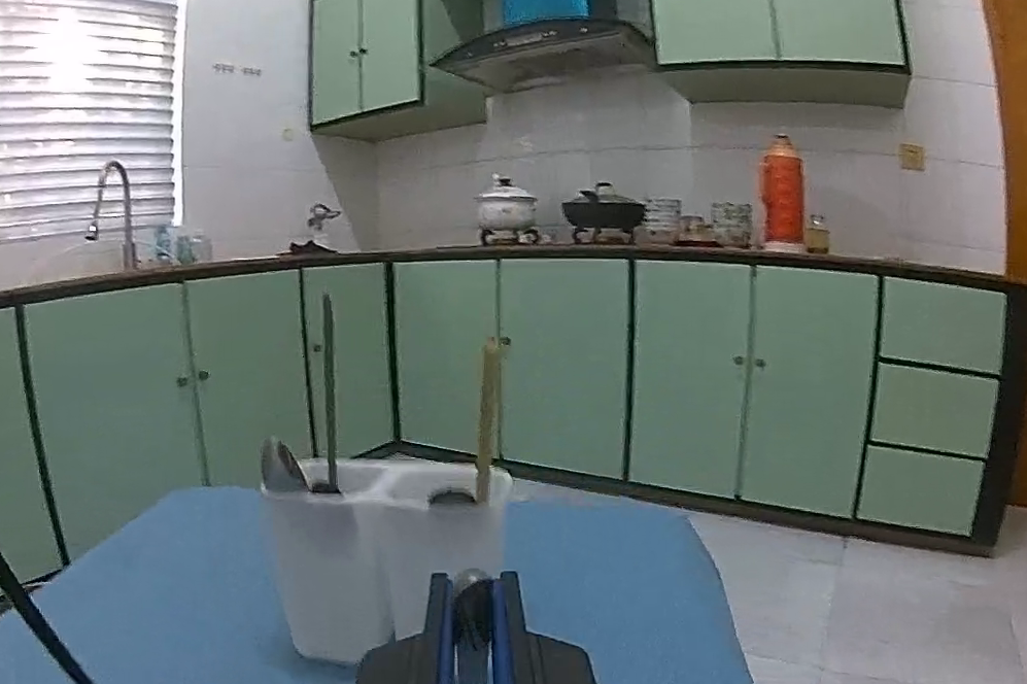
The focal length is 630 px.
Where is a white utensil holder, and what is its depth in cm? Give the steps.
Pixel: (369, 552)
Edges: (274, 554), (504, 569)
Size in the image = sqrt((504 - 274)**2 + (569 - 554)**2) = 230 px
True size ~ 14.1 cm
Depth = focal length * true size / size in the image = 630 * 14.1 / 230 = 38.6 cm
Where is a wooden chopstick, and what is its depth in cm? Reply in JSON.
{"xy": [487, 413], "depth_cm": 30.5}
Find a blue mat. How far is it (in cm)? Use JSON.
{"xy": [163, 655], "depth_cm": 38.6}
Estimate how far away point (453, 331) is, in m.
2.183
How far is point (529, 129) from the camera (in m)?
2.384
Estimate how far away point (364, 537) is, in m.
0.365
